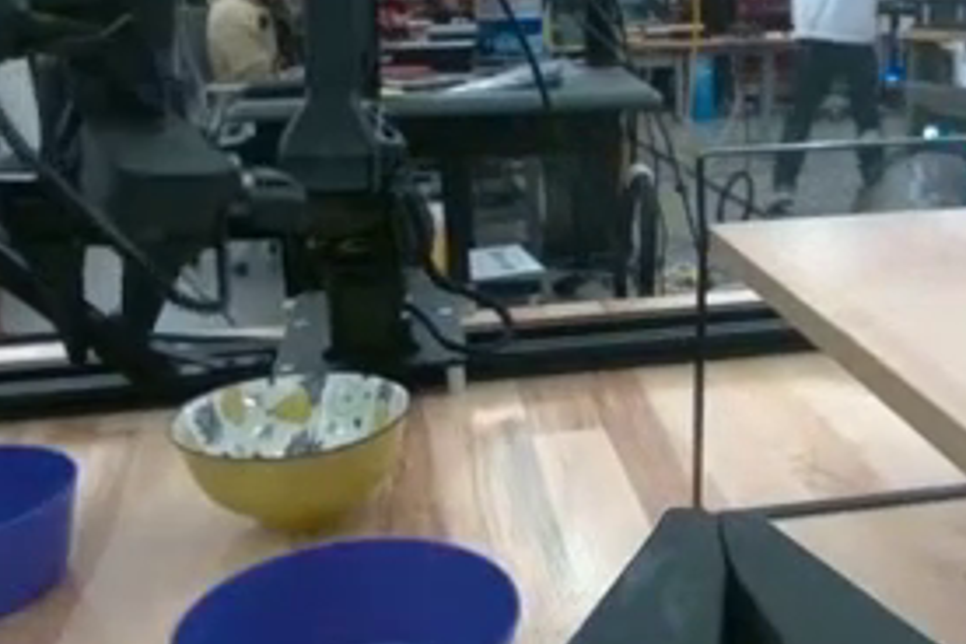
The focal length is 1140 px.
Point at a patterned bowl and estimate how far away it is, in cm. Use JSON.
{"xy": [330, 456], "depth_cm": 53.7}
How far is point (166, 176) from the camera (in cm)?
47.6
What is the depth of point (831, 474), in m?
0.61
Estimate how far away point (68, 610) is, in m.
0.49
